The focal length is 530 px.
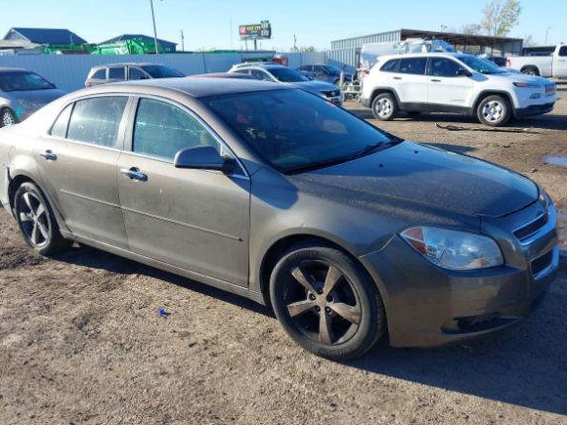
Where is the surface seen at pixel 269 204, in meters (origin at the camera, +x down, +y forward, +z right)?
(-0.05, 3.25, -0.09)

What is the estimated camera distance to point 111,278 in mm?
4589

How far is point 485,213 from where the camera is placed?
292cm

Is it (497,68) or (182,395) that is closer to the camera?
(182,395)

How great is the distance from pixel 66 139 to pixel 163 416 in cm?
270

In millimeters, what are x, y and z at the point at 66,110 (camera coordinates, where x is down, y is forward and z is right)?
(-890, 4637, -1895)

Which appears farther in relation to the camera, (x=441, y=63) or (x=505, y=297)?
(x=441, y=63)

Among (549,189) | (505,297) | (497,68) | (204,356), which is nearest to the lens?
(505,297)

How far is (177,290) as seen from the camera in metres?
4.30

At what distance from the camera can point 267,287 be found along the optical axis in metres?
3.48

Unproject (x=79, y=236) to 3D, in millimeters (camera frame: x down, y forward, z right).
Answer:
(211, 4591, -1763)

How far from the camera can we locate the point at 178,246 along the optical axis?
380 cm

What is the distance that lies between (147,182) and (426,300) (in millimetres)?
2131

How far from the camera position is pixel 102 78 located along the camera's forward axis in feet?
56.8

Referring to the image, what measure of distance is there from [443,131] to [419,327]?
995cm

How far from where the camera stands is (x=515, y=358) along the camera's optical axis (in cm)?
321

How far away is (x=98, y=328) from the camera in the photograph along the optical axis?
12.3 ft

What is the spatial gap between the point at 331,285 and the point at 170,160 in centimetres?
150

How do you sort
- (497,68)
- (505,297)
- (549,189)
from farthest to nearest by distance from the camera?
(497,68) → (549,189) → (505,297)

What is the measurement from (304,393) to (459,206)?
1358 millimetres

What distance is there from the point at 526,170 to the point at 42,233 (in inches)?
261

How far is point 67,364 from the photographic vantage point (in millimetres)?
3335

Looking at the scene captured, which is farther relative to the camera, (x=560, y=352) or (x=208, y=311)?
(x=208, y=311)
